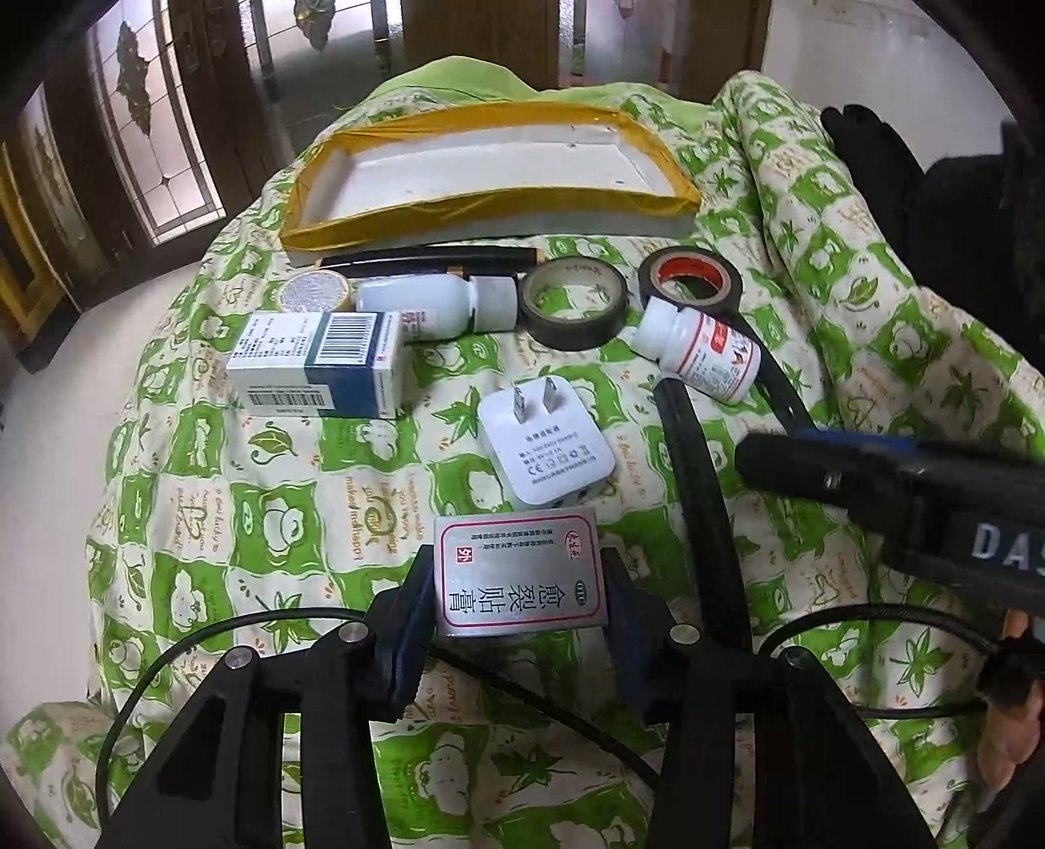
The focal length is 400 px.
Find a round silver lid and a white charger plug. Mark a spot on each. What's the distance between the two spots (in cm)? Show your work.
Round silver lid: pixel (314, 294), depth ≈ 17.2 cm
White charger plug: pixel (546, 451), depth ≈ 14.6 cm
Difference in the image plane ≈ 13.7 cm
Depth difference = 17.2 - 14.6 = 2.6 cm
Distance = sqrt(difference in the image plane^2 + depth difference^2) = sqrt(13.7^2 + 2.6^2) = 13.9 cm
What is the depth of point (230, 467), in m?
0.144
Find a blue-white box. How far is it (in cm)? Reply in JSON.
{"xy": [321, 363], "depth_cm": 14.3}
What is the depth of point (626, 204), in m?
0.216
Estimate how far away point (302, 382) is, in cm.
14.9
